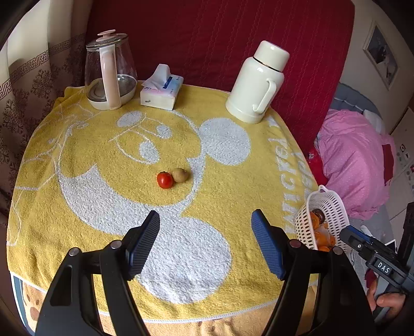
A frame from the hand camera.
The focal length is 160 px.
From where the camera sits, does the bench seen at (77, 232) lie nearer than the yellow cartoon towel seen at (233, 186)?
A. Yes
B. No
A
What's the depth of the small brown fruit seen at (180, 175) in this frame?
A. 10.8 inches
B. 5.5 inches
A
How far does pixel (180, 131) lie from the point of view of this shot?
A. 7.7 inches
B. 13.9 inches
B
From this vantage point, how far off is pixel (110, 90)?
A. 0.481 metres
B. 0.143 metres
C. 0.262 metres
C
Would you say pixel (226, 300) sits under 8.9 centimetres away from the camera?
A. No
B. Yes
A
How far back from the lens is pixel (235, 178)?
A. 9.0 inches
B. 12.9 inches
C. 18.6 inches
B
